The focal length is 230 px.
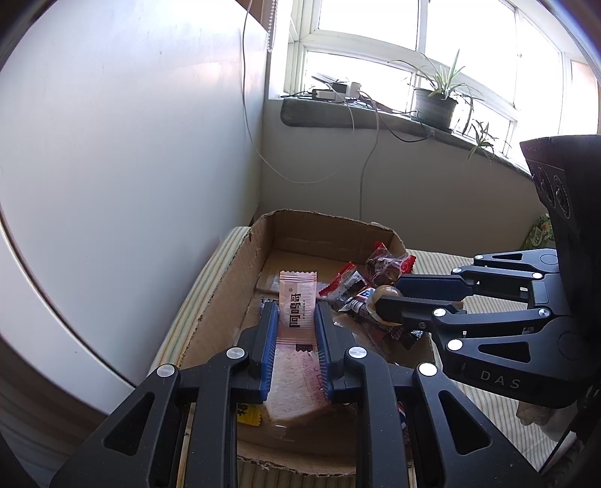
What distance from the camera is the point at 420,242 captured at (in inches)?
28.03

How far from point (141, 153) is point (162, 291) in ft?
0.475

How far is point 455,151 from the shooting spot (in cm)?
52.7

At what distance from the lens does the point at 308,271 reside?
0.287 meters

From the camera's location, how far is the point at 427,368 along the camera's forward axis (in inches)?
2.53

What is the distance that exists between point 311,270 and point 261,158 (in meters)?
0.446

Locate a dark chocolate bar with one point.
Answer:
[362,304]

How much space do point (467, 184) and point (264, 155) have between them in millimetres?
644

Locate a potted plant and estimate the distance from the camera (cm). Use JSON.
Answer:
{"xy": [435, 101], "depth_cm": 47.5}

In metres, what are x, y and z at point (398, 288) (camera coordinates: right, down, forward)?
(0.076, 0.029, 0.159)

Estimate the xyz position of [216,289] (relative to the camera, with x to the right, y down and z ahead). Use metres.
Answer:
(-0.063, 0.032, 0.176)

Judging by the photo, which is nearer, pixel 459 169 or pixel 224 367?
pixel 224 367

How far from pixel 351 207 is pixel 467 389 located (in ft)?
1.911

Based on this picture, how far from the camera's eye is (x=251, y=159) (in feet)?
1.696

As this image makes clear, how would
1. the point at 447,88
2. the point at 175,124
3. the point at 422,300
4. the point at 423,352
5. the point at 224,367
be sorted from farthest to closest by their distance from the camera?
the point at 447,88
the point at 175,124
the point at 423,352
the point at 422,300
the point at 224,367

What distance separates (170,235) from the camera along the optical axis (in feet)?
0.754

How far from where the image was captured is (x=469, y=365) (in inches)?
2.48

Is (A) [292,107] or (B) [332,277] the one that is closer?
(B) [332,277]

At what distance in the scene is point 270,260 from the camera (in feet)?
0.964

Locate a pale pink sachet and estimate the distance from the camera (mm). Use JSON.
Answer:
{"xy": [296, 300], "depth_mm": 126}
